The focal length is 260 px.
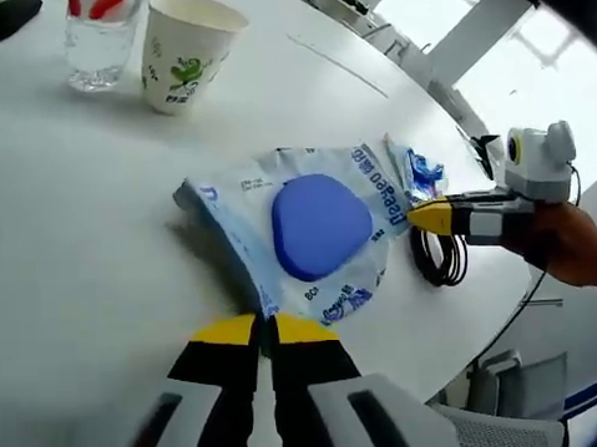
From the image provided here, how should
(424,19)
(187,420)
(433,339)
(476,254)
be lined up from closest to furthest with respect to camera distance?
(187,420) < (433,339) < (476,254) < (424,19)

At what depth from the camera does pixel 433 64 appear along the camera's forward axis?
2531mm

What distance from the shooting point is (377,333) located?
0.199 m

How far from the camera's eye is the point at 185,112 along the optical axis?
180 mm

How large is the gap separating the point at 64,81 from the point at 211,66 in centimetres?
12.9

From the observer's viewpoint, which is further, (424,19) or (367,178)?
(424,19)

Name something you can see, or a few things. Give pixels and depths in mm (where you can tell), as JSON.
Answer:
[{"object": "water bottle", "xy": [102, 14]}, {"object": "printed paper cup", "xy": [183, 51], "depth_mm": 123}, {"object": "white round table", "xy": [21, 225]}]

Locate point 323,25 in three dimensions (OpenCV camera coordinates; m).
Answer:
(0.095, -0.585, 0.624)

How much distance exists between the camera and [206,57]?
136 mm

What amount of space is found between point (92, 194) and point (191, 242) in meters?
0.067

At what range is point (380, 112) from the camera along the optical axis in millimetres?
450

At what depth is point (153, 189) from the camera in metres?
0.143

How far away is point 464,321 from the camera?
299 mm

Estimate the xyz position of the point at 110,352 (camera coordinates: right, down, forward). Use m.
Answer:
(-0.088, 0.067, 0.093)

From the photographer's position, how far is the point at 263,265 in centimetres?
15.1

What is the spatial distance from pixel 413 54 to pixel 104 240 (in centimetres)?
180.6

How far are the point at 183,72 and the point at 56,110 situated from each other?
0.103 meters

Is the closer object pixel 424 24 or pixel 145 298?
pixel 145 298
